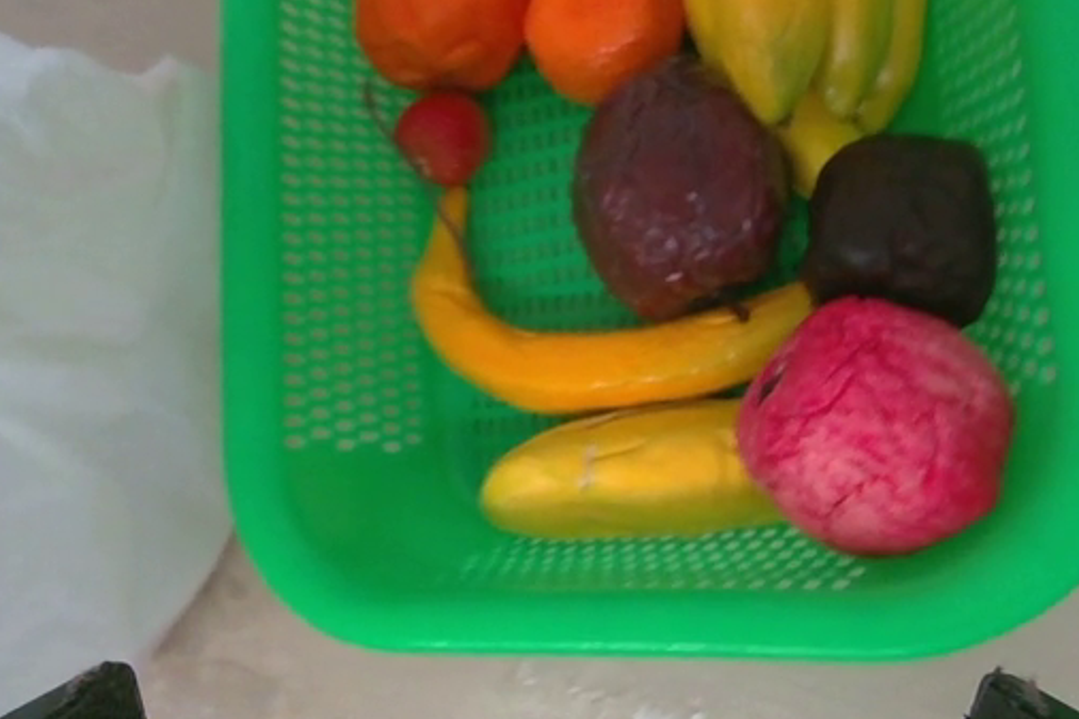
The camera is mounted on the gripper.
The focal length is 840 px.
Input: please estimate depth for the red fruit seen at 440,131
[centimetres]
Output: The red fruit seen at 440,131 sits about 31cm away.
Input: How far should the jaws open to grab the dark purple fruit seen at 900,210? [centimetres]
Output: I'd estimate 5cm.
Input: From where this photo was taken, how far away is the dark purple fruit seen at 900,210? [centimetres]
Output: Around 23cm.
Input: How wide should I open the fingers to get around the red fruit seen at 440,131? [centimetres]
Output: It measures about 3cm.
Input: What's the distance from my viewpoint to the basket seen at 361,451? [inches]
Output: 12in.
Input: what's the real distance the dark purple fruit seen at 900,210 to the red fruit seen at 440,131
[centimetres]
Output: Approximately 17cm.
